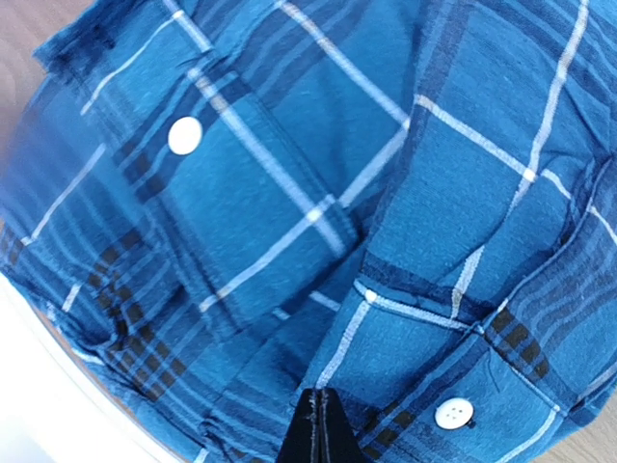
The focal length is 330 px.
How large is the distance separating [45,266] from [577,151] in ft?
0.692

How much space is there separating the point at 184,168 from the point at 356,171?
5.6cm

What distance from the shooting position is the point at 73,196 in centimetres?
11.2

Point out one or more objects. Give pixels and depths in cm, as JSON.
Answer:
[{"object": "buttoned blue fabric", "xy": [318, 193], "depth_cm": 9.7}]

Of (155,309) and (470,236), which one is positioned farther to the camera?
(155,309)

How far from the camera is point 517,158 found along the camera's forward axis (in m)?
0.082

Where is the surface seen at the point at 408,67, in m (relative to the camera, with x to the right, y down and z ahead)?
(0.030, -0.051, 0.091)

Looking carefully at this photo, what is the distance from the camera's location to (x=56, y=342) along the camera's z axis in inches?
5.49

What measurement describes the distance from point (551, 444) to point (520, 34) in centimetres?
13.6

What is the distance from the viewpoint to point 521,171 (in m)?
0.082

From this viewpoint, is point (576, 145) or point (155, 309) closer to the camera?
point (576, 145)

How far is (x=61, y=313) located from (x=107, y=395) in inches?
2.32

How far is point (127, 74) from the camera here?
10.4 cm

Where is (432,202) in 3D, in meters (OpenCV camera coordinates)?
(0.032, -0.007, 0.085)

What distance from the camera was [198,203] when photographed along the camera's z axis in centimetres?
10.3

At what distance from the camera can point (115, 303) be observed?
11.0 cm

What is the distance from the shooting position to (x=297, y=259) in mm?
97
